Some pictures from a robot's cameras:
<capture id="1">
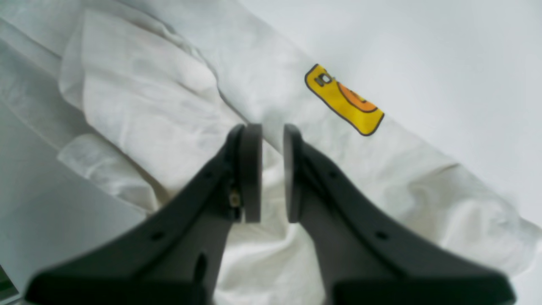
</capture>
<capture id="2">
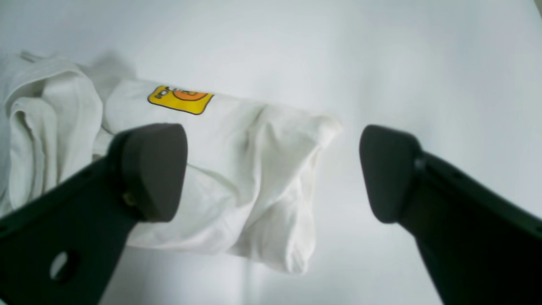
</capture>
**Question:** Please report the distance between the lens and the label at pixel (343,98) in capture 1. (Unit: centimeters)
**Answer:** 21.2

